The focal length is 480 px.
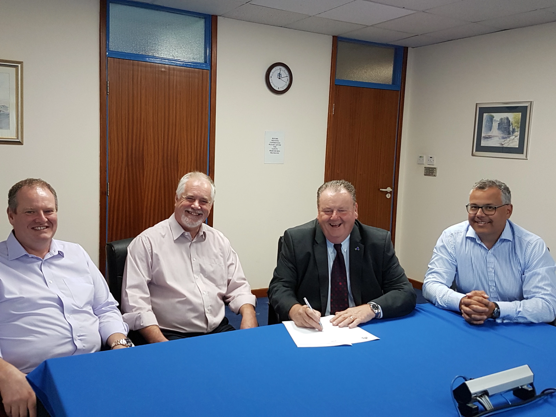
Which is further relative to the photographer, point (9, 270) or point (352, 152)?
point (352, 152)

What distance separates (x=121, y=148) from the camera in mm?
3938

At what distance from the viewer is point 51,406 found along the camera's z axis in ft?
4.66

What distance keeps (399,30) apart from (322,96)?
929mm

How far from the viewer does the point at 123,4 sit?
12.4ft

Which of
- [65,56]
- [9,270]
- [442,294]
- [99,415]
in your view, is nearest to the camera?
[99,415]

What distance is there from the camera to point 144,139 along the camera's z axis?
4031mm

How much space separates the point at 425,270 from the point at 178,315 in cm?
340

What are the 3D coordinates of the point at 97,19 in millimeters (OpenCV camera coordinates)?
(-1389, -1453, 3709)

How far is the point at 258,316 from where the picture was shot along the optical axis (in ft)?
13.6

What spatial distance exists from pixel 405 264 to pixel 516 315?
11.1 ft

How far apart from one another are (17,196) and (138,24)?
7.77 feet

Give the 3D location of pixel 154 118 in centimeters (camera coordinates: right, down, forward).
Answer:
(-103, -76, 405)

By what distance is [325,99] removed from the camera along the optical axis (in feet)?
15.9

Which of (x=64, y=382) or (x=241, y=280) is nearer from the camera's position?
(x=64, y=382)

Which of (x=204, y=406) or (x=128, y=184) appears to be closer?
(x=204, y=406)

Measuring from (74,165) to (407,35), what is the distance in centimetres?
328

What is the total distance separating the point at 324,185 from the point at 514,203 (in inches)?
107

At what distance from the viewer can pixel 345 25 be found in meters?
4.33

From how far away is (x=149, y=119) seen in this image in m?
4.03

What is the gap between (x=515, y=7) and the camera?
11.9ft

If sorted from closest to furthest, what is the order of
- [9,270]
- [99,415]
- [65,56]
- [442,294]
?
[99,415] < [9,270] < [442,294] < [65,56]

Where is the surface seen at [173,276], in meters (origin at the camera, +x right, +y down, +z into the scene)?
(-0.52, 0.34, 2.43)
